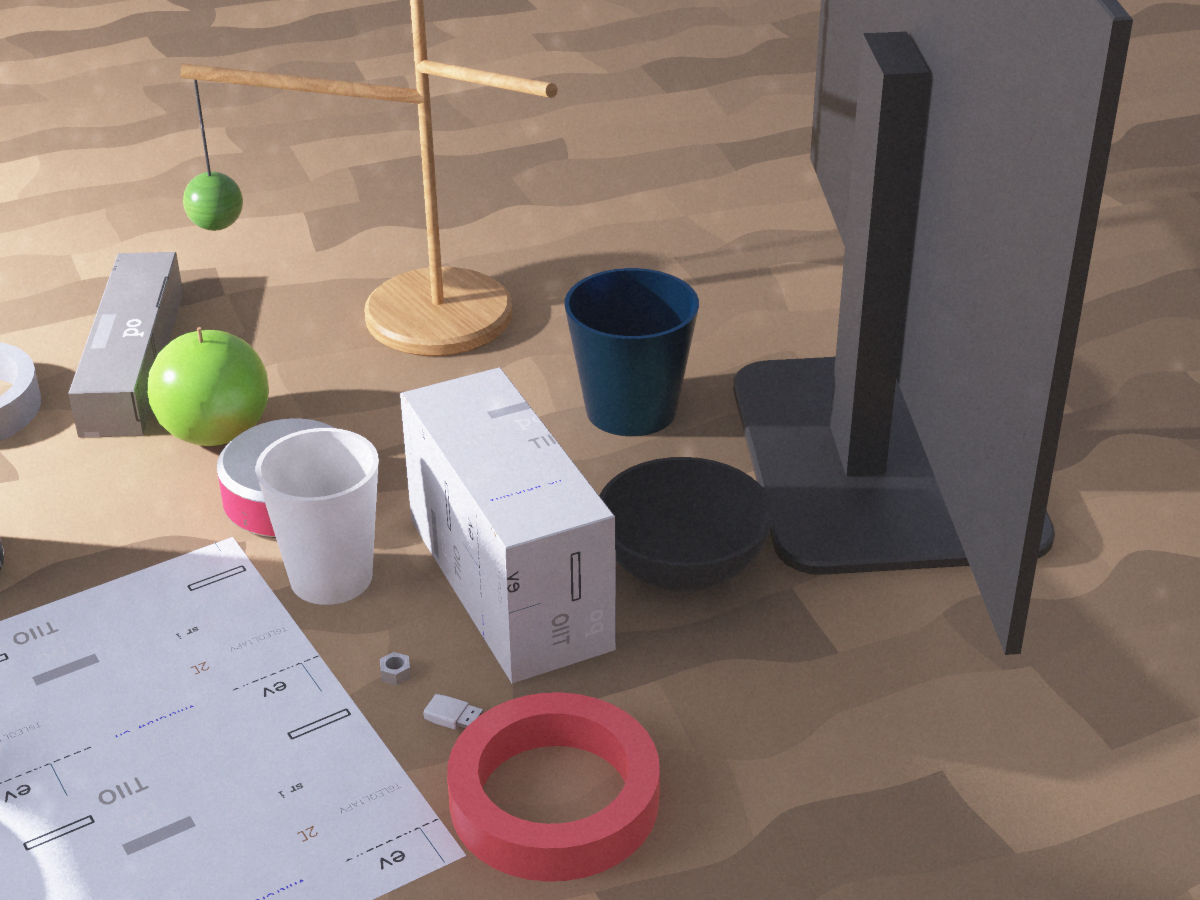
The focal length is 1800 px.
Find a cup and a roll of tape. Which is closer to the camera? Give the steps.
Cup: pixel (631, 367), depth ≈ 113.3 cm
Roll of tape: pixel (558, 841), depth ≈ 86.6 cm
Compare the depths: 86.6 < 113.3
Closer: roll of tape
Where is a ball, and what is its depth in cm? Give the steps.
Location: (213, 201)
Opposite edges: (185, 191), (241, 210)
Size in pixels = √((241 − 185)² + (210 − 191)²) = 59 px
True size ≈ 3.9 cm
Depth = focal length × true size / size in pixels = 1800 × 3.9 / 59 = 119.0 cm
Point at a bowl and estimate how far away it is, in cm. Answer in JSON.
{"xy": [687, 522], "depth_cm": 109.2}
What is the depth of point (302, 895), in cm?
87.1
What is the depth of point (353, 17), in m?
1.74
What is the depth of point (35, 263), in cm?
136.3
